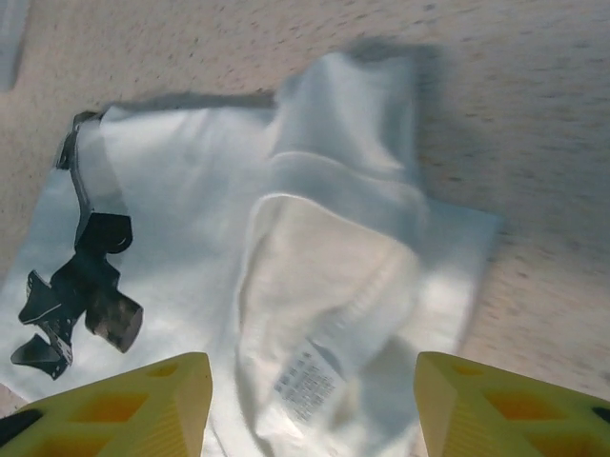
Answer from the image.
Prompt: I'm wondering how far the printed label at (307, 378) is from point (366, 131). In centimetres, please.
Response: 11.1 cm

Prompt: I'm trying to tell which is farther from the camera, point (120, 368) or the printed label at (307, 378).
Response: Point (120, 368)

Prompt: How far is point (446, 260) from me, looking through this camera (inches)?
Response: 6.9 in

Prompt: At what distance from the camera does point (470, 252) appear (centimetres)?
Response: 17.2 cm

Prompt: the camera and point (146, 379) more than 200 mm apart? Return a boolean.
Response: False

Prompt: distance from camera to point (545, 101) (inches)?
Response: 6.5 in

